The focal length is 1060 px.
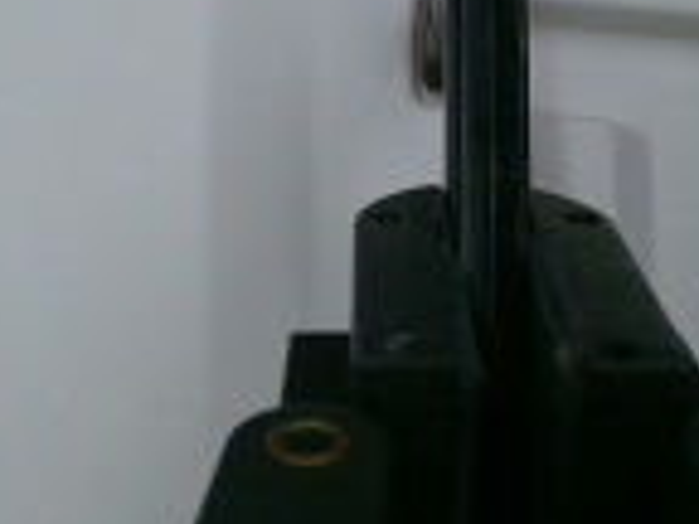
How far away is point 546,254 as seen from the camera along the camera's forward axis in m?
0.091

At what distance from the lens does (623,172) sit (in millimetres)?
150

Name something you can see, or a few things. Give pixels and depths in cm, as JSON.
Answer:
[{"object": "handle", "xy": [487, 70], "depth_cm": 9.3}, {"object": "lid", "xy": [65, 99], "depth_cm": 12.4}]

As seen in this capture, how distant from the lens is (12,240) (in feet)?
0.386

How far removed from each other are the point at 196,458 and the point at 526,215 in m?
0.046

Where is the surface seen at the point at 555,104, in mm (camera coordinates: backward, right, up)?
(-150, 30, 23)

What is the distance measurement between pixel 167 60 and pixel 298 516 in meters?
0.078

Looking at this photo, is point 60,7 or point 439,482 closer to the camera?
point 439,482

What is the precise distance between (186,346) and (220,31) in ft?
0.132

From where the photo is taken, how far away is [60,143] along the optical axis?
122 mm

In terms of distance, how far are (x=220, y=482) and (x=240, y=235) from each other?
0.198 feet

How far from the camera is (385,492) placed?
6.6 centimetres

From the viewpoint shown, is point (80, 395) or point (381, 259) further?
point (80, 395)

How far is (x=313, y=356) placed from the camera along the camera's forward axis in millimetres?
89

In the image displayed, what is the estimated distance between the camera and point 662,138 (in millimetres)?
153

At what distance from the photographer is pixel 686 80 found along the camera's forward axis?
15.5cm

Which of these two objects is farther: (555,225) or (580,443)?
(555,225)

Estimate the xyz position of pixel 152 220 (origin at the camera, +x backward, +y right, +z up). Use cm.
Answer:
(-12.3, -2.3, 0.5)
